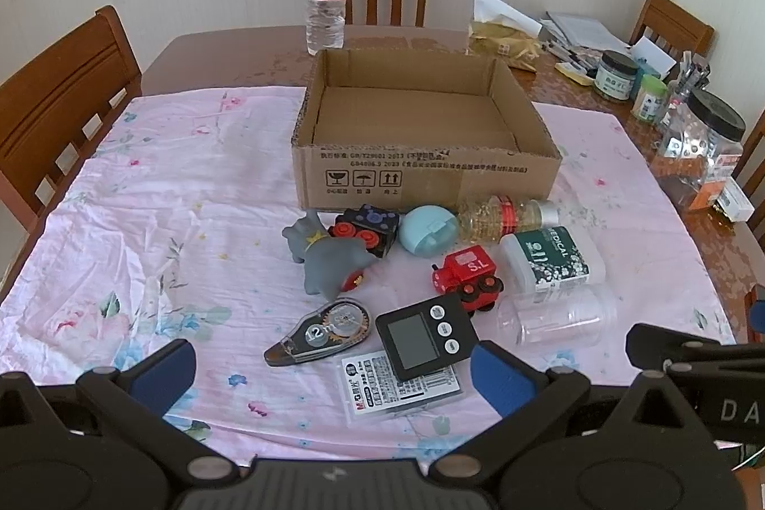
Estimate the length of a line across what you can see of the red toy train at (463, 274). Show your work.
True size ~ 5.1 cm
Edge pixels: (455, 252), (478, 310)
Size in pixels = sqrt((478 - 455)**2 + (310 - 252)**2) = 62 px
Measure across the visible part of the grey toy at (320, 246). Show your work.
True size ~ 7.1 cm
Edge pixels: (300, 219), (351, 288)
Size in pixels = sqrt((351 - 300)**2 + (288 - 219)**2) = 86 px
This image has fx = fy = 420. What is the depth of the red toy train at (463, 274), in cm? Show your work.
Depth = focal length * true size / size in pixels = 420 * 5.1 / 62 = 34.5 cm
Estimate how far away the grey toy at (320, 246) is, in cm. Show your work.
Depth = focal length * true size / size in pixels = 420 * 7.1 / 86 = 34.7 cm
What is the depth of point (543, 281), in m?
0.305
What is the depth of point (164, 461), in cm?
6.0
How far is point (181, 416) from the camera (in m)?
0.273
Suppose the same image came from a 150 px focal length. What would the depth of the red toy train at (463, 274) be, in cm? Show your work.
Depth = focal length * true size / size in pixels = 150 * 5.1 / 62 = 12.3 cm
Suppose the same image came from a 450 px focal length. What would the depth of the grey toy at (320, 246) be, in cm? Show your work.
Depth = focal length * true size / size in pixels = 450 * 7.1 / 86 = 37.2 cm
